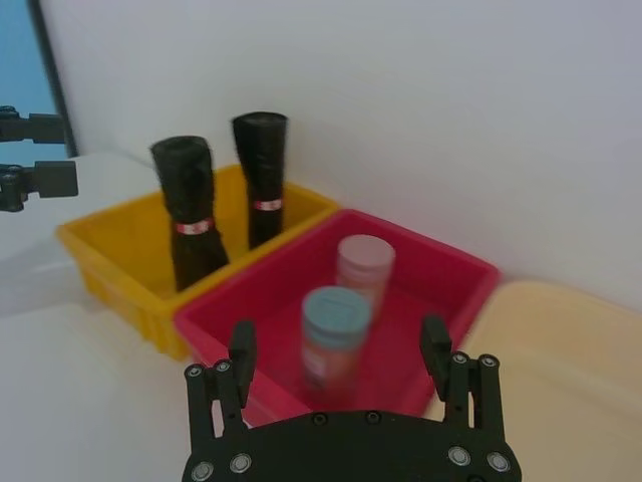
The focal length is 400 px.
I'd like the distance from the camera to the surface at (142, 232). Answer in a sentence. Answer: The z-distance from the camera to the surface at (142, 232) is 44.4 cm.
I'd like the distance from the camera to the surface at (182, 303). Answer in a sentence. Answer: The z-distance from the camera to the surface at (182, 303) is 30.0 cm.
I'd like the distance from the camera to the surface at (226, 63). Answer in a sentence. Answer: The z-distance from the camera to the surface at (226, 63) is 48.5 cm.
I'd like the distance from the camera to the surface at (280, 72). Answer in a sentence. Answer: The z-distance from the camera to the surface at (280, 72) is 44.3 cm.
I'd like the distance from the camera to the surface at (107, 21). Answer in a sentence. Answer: The z-distance from the camera to the surface at (107, 21) is 58.6 cm.
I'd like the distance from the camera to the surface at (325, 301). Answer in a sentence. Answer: The z-distance from the camera to the surface at (325, 301) is 29.3 cm.
